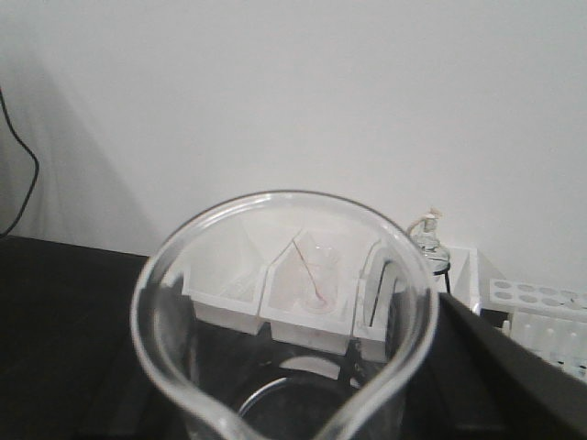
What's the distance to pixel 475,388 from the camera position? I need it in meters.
Estimated at 0.082 meters.
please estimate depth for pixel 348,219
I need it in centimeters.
Close to 11.7 centimeters.
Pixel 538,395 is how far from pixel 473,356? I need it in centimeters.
Estimated: 2.0 centimeters.
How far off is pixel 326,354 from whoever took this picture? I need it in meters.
Close to 0.132 meters.
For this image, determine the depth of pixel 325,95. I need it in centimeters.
82.4 centimeters.
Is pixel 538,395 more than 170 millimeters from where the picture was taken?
Nope
